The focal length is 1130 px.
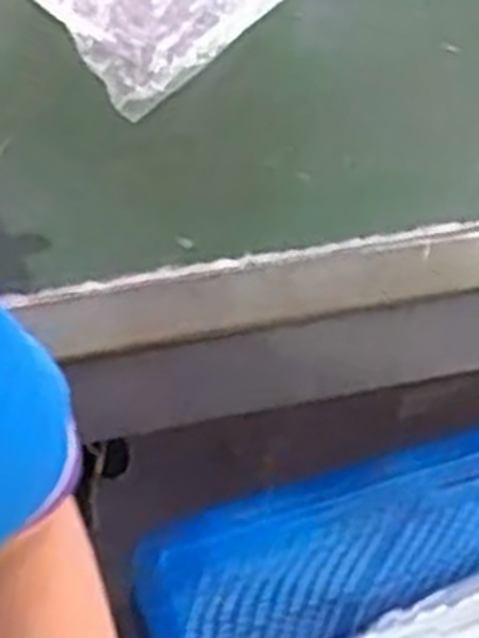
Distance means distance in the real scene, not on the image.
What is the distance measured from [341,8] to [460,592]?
563 mm

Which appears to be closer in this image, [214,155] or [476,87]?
[214,155]

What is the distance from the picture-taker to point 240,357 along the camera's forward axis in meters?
0.699

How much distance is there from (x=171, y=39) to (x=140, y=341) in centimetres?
27.0

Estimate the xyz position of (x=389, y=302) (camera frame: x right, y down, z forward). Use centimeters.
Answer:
(9.4, -1.1, 72.1)

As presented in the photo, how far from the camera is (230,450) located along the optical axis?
1.642m

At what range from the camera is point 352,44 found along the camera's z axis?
0.907 m

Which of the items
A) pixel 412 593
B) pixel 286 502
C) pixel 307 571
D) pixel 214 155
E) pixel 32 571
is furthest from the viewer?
pixel 412 593

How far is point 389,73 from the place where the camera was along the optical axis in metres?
0.908

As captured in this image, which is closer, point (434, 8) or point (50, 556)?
point (50, 556)

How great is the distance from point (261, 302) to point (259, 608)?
44.6 cm

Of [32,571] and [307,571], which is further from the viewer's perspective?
[307,571]

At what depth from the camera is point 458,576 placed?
117.0cm

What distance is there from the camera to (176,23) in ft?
2.755

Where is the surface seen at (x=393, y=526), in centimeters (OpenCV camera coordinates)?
(13.1, 17.7, 100.6)

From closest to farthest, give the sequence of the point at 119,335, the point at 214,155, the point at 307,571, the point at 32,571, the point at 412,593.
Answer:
the point at 32,571, the point at 119,335, the point at 214,155, the point at 307,571, the point at 412,593

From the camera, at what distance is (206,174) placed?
2.568ft

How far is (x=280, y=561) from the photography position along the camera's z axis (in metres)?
0.963

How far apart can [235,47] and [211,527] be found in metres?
0.362

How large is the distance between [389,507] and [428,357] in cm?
23.5

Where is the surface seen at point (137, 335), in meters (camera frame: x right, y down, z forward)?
(-0.061, 0.009, 0.674)

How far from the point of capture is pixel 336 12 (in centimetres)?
92.8
